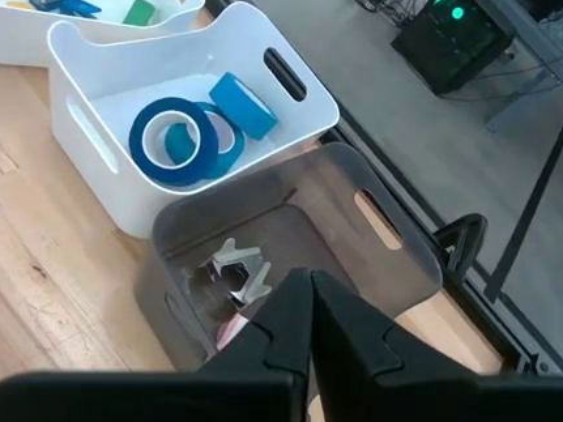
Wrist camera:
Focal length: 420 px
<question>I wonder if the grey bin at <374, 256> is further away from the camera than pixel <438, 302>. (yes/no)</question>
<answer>no</answer>
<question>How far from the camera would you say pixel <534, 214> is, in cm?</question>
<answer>256.2</answer>
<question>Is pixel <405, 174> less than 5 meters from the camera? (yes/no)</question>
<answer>yes</answer>
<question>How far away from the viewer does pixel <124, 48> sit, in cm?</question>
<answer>31.0</answer>
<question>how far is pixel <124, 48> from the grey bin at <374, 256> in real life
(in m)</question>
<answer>0.256</answer>
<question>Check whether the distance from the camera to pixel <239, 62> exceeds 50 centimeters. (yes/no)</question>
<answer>no</answer>
